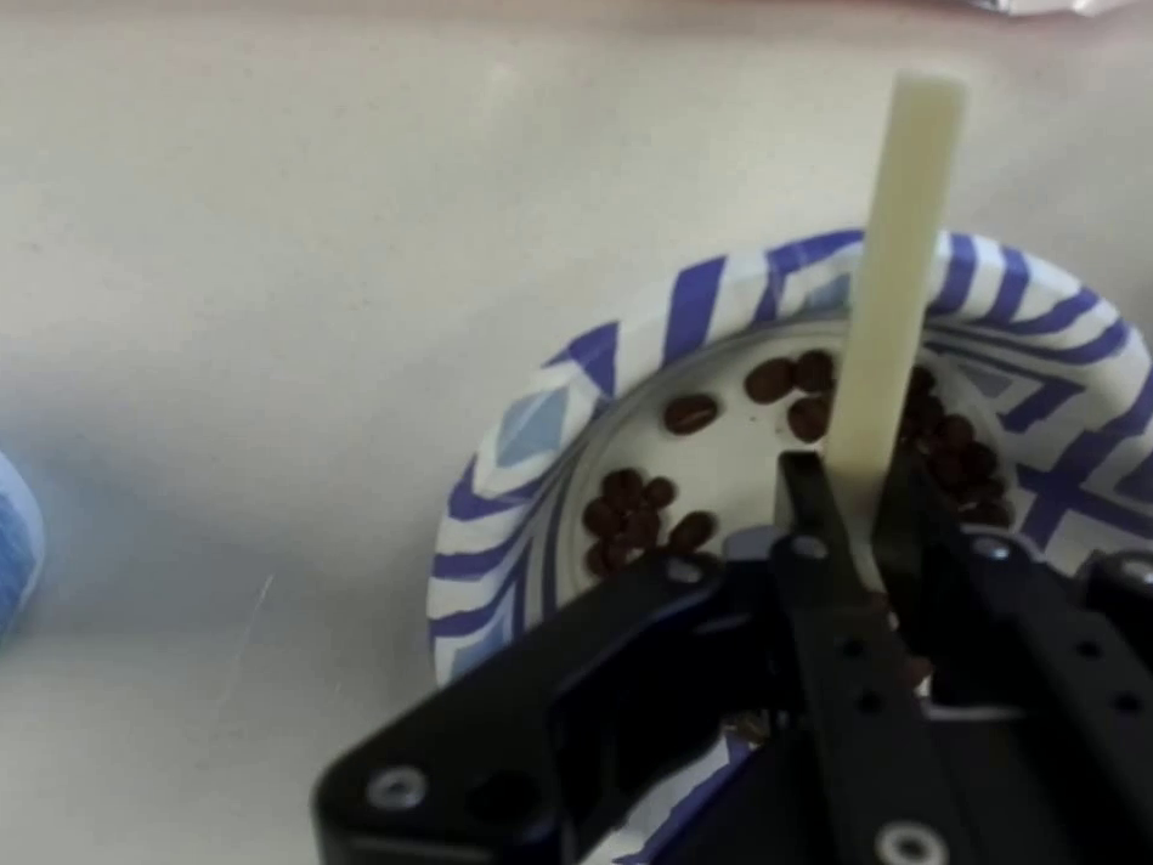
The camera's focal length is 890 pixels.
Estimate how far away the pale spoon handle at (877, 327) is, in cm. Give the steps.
Physical size ≈ 1.1 cm
Endpoints: (849, 323), (919, 335)
Apparent size = √((919 - 849)² + (335 - 323)²) = 71 px
Depth = focal length · physical size / apparent size = 890 · 1.1 / 71 = 13.8 cm
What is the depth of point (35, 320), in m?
0.156
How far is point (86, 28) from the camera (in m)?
0.138
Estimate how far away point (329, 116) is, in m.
0.149
